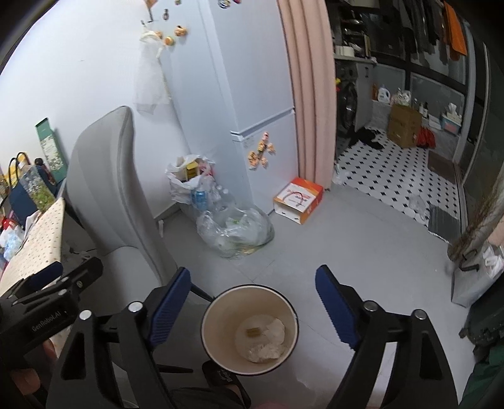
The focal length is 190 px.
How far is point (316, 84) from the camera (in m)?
0.77
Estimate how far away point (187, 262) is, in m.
1.07
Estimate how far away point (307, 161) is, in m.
1.17
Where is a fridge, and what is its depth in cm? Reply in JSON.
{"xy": [226, 71], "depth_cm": 57.8}
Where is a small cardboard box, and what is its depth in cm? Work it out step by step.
Location: (296, 202)
Edges: (281, 191), (315, 207)
Size in the image = √((315 - 281)² + (207 - 191)²) = 38 px
Real size ≈ 23.2 cm
Depth = focal length × real size / size in the image = 190 × 23.2 / 38 = 116.0 cm
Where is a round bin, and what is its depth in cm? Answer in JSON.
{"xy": [240, 303], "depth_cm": 54.0}
